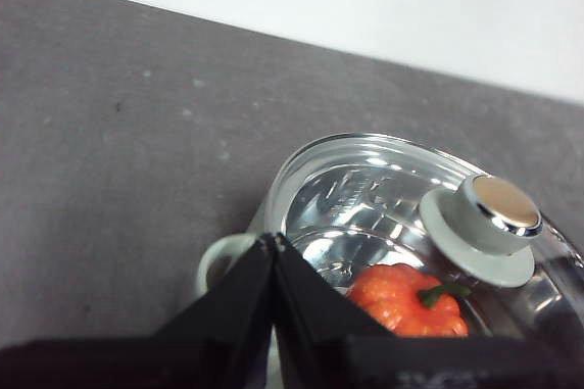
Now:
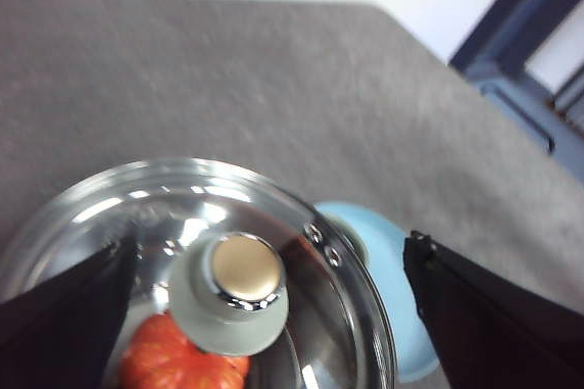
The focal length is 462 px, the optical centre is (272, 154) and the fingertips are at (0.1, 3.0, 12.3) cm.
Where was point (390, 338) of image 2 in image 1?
out of view
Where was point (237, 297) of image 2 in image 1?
[497, 216]
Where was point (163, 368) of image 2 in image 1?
[390, 301]
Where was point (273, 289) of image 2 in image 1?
[530, 223]
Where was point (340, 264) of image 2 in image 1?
[582, 270]
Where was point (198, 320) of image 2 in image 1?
[450, 238]
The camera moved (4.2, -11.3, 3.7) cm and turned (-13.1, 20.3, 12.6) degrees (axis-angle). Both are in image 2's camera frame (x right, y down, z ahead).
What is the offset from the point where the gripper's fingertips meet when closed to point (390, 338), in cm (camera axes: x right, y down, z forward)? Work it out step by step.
Same point in image 1: out of view, so can't triangulate
Estimated depth ≈ 30.3 cm
Right of the camera = (x − centre x) × depth ÷ focal length = (390 − 272) × 30.3 ÷ 462 = 7.7 cm
Down from the camera = (y − centre y) × depth ÷ focal length = (338 − 154) × 30.3 ÷ 462 = 12.1 cm
From the fingertips = (right, down, depth) − fingertips = (7.7, 12.1, 30.3) − (0.1, 3.0, 12.3) = (7.6, 9.1, 18.0) cm
Would closing now pinch that exact spot? no
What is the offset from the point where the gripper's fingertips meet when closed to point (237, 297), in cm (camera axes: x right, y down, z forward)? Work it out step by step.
Same point in image 1: (497, 216)
Lens distortion: small
Corrected for the turn = (497, 216) rotated by (13.1, -20.3, -12.6) degrees = (315, 80)
Disparity in y = 80 − 297 = -217 px
Pixels from centre = 80 − 154 = -74 px
Depth = (focal length × move down − pixels from centre × move ahead) ÷ disparity = (462 × (-11.3) − (-74) × 3.7) ÷ (-217) = (-5220.6 − (-273.8)) ÷ (-217) = -4946.8 ÷ (-217) = 22.8 cm
Right of the camera = (x − centre x) × depth ÷ focal length = (237 − 272) × 22.8 ÷ 462 = -1.7 cm
Down from the camera = (y − centre y) × depth ÷ focal length = (297 − 154) × 22.8 ÷ 462 = 7.1 cm
From the fingertips = (right, down, depth) − fingertips = (-1.7, 7.1, 22.8) − (0.1, 3.0, 12.3) = (-1.8, 4.1, 10.5) cm
Would closing now pinch that exact spot? no
